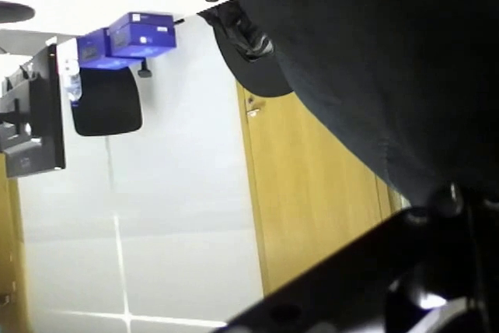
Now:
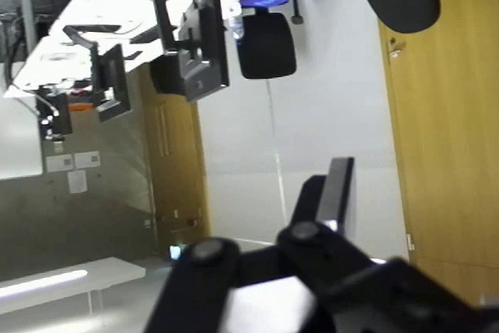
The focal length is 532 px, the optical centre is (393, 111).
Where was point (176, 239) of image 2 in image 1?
out of view
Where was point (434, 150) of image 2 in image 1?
[294, 211]
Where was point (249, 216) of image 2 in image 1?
[80, 287]
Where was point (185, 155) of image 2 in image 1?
out of view
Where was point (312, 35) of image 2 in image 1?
[161, 88]
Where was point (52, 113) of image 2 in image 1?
out of view
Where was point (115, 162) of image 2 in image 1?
out of view
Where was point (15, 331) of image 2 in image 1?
out of view
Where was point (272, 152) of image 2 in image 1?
[110, 215]
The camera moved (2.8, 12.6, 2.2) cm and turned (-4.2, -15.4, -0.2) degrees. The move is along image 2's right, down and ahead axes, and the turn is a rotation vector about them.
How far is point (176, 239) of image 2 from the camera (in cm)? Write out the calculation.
Same point in image 1: out of view, so can't triangulate
Estimated depth ≈ 659.6 cm
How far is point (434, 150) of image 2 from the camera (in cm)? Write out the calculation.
Same point in image 1: (294, 211)
Lens distortion: small
Corrected for the turn = (294, 211) rotated by (4.2, 15.4, 0.2) degrees = (438, 170)
Parallax in y = 170 − 150 = 20 px
Pixels from centre = 170 − 111 = 59 px
Depth = (focal length × move down − pixels from centre × move ahead) / parallax = (532 × 12.6 − 59 × 2.2) / 20 = (6703.2 − 129.8) / 20 = 6573.4 / 20 = 328.7 cm
